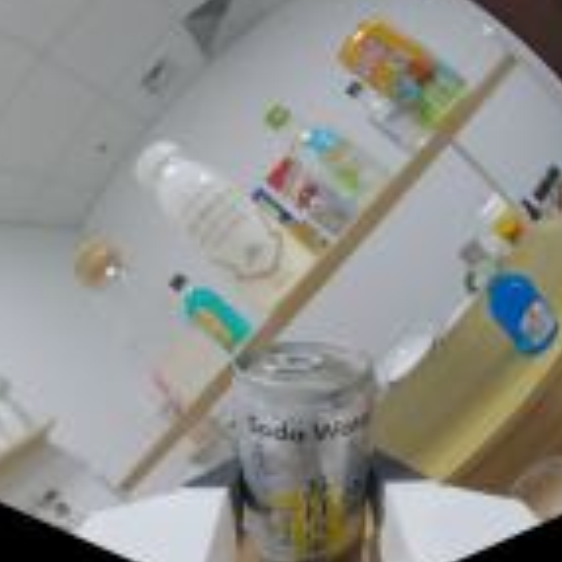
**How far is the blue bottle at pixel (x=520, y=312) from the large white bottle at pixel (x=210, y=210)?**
8.8 inches.

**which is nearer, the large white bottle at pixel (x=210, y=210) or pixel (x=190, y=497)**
Pixel (x=190, y=497).

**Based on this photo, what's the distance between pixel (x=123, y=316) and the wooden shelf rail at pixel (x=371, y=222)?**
7.2 inches.

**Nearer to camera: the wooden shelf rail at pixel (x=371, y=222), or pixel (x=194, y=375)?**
The wooden shelf rail at pixel (x=371, y=222).

